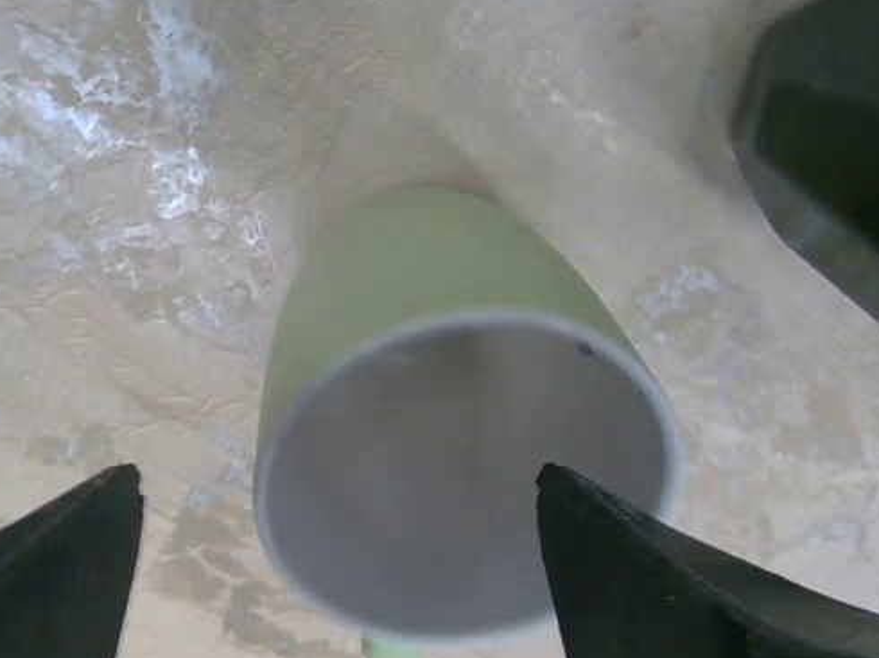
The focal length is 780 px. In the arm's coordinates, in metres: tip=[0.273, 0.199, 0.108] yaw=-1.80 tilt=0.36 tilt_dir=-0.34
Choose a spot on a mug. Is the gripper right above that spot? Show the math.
Mug: at (379, 545)
Going straight down, the gripper lands at: (331, 479)
Offset right in the image: about 0.011 m
Offset up in the image: about -0.020 m
Image right, in the arm's axes = (cos(yaw), sin(yaw)) = (cos(-1.80), sin(-1.80)) = (-0.227, -0.974)
Image up, in the arm's axes = (-sin(yaw), cos(yaw)) = (0.974, -0.227)
Move = offset right * image right + offset up * image up = 0.011 * (-0.227, -0.974) + (-0.020) * (0.974, -0.227) = (-0.022, -0.006) m
New position = tip + move = (0.273, 0.199) + (-0.022, -0.006) = (0.251, 0.193) m
Distance to move = sqrt((-0.022)^2 + (-0.006)^2) = 0.023 m
Lined up (within 0.02 m)? 0.023 >= 0.02, so no
